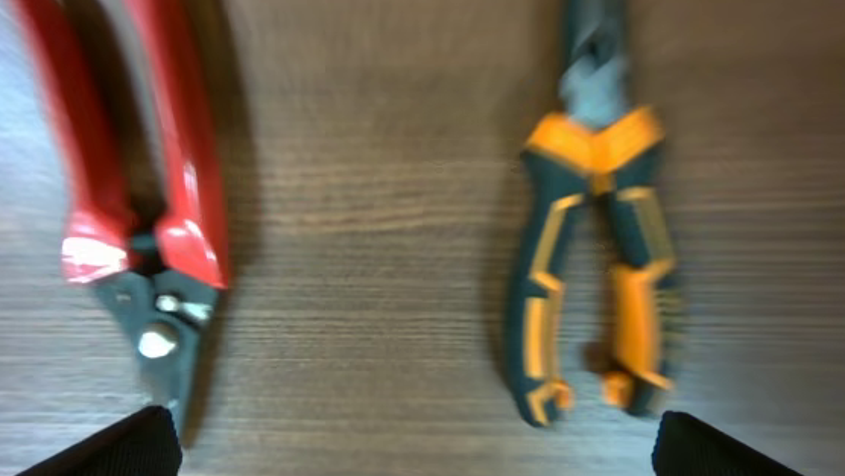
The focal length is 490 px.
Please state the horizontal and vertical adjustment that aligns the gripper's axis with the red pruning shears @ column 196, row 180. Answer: The gripper should go 6.7 centimetres left and 3.0 centimetres up.
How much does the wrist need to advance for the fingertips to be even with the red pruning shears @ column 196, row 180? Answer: About 7.1 centimetres, forward only.
